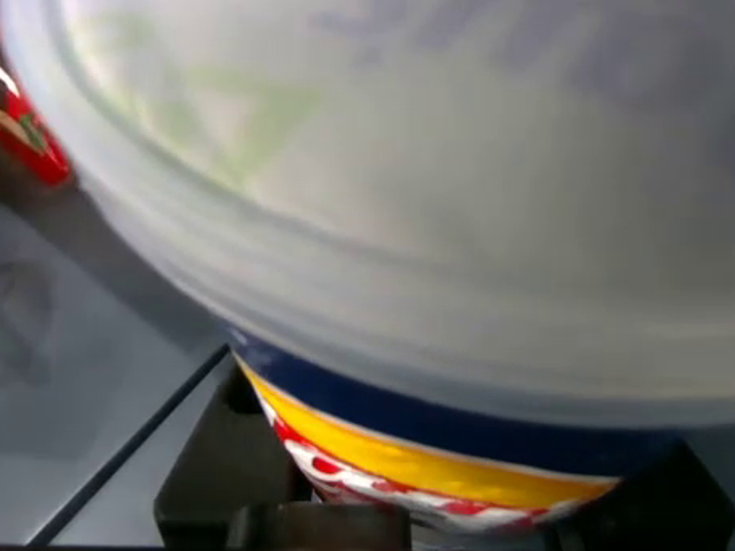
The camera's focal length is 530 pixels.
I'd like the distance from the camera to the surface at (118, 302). Close to 26 cm.
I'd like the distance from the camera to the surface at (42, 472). Close to 22 cm.
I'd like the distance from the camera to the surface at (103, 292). Close to 27 cm.
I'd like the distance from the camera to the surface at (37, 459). Close to 23 cm.
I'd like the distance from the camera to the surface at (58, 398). Close to 24 cm.
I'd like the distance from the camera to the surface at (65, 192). Close to 30 cm.
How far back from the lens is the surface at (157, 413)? I'd estimate 23 cm.
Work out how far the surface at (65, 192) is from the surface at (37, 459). Straight line: 15 cm.
